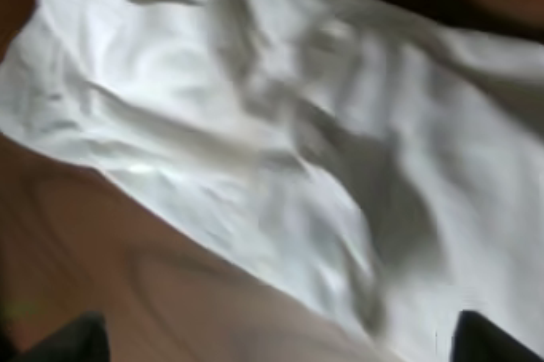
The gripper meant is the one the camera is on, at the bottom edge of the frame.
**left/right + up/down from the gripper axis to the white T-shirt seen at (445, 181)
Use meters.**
0.065 m right / 0.020 m down

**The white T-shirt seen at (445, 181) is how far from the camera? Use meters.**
about 0.204 m

